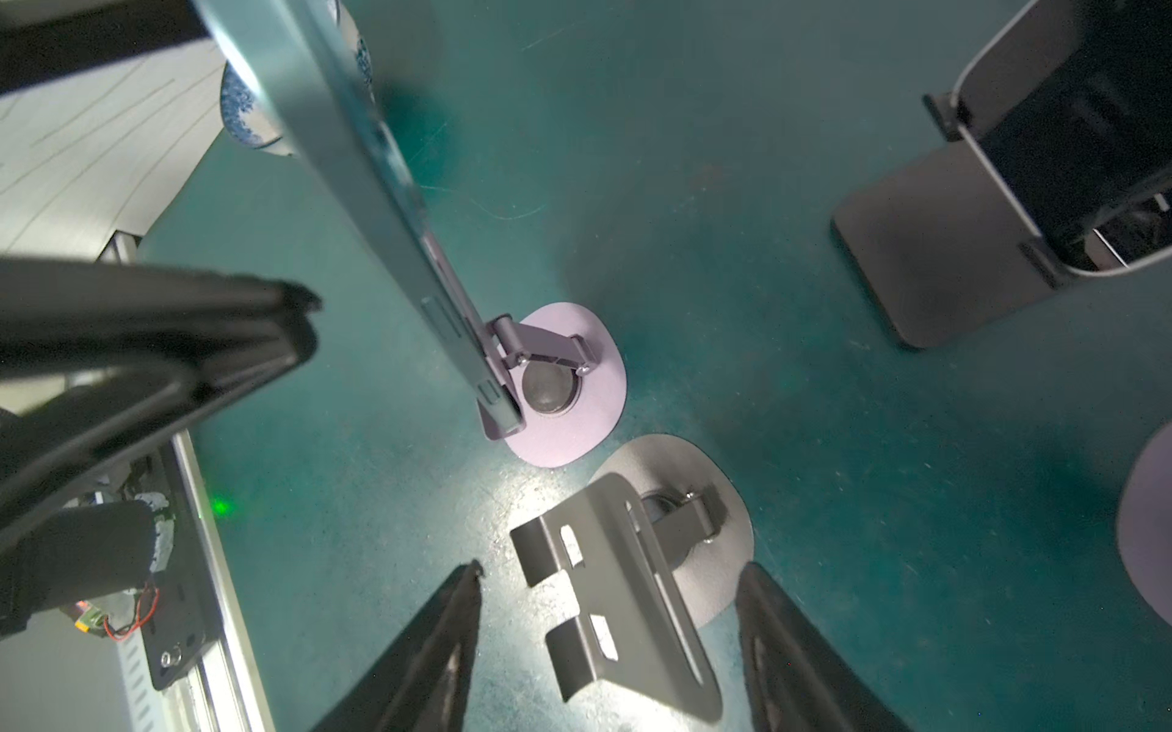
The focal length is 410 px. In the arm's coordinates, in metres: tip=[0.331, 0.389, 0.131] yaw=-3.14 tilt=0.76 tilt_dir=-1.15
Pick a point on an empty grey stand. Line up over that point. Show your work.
Empty grey stand: pixel (609, 571)
Spot straight below the gripper: (624, 568)
Error right in the picture: about -0.008 m
Error up in the picture: about -0.004 m
Picture right, in the arm's axes = (cos(yaw), sin(yaw)) = (cos(-3.14), sin(-3.14)) = (-1.000, -0.002)
Picture up, in the arm's axes = (-sin(yaw), cos(yaw)) = (0.002, -1.000)
Move = error right * picture right + error up * picture up = -0.008 * (-1.000, -0.002) + (-0.004) * (0.002, -1.000) = (0.008, 0.004) m
Goal = tip + move = (0.331, 0.389) + (0.008, 0.004) = (0.339, 0.393) m
Distance to move = sqrt(0.008^2 + 0.004^2) = 0.009 m
Lined up before moving (within 0.02 m)? 0.009 < 0.02, so yes
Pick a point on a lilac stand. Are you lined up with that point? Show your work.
Lilac stand: pixel (557, 444)
Spot straight below the gripper: (624, 568)
Error right in the picture: about -0.069 m
Error up in the picture: about 0.032 m
Picture right, in the arm's axes = (cos(yaw), sin(yaw)) = (cos(-3.14), sin(-3.14)) = (-1.000, -0.002)
Picture up, in the arm's axes = (-sin(yaw), cos(yaw)) = (0.002, -1.000)
Move = error right * picture right + error up * picture up = -0.069 * (-1.000, -0.002) + 0.032 * (0.002, -1.000) = (0.069, -0.032) m
Goal = tip + move = (0.331, 0.389) + (0.069, -0.032) = (0.400, 0.357) m
Distance to move = sqrt(0.069^2 + (-0.032)^2) = 0.076 m
Lined up (within 0.02 m)? 0.076 >= 0.02, so no
